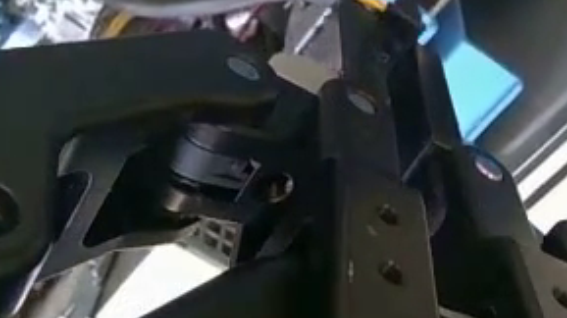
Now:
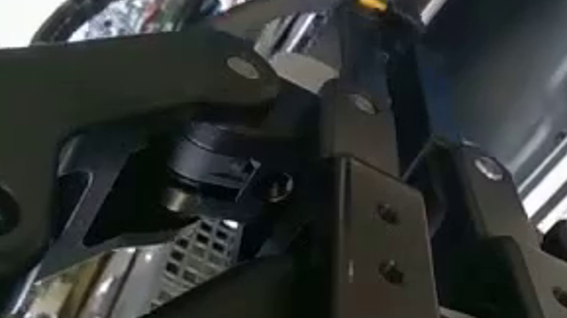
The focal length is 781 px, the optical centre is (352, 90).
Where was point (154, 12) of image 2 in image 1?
out of view
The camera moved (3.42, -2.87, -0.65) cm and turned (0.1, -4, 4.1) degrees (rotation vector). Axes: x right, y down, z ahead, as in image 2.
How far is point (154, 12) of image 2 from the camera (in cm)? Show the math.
In image 1: out of view, so can't triangulate
Depth ≈ 32.1 cm
